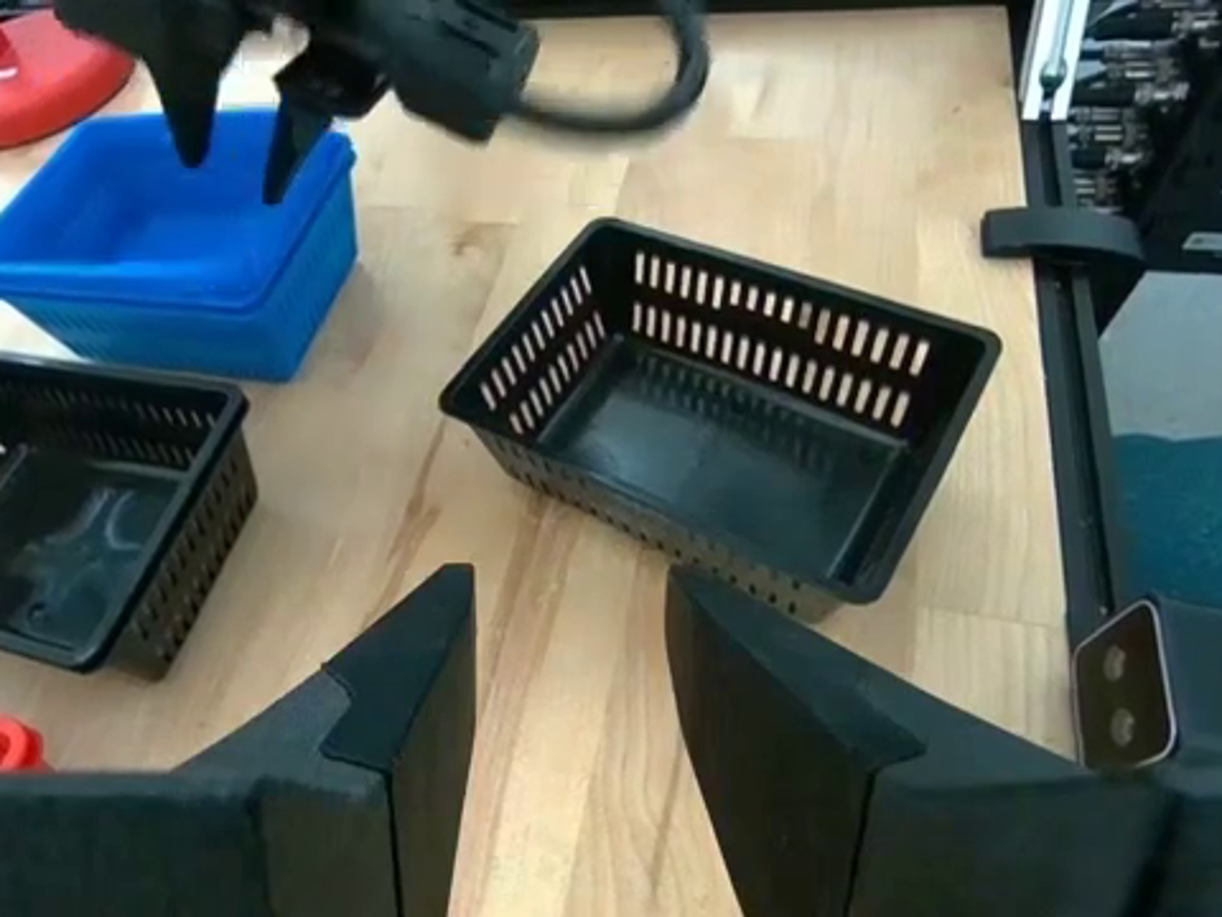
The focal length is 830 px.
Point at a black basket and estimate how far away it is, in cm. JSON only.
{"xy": [24, 518], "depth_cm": 36.0}
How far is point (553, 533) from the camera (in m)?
0.31
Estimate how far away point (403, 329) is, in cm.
38.9
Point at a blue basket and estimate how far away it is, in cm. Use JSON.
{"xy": [171, 276], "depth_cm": 33.0}
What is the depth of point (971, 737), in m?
0.06
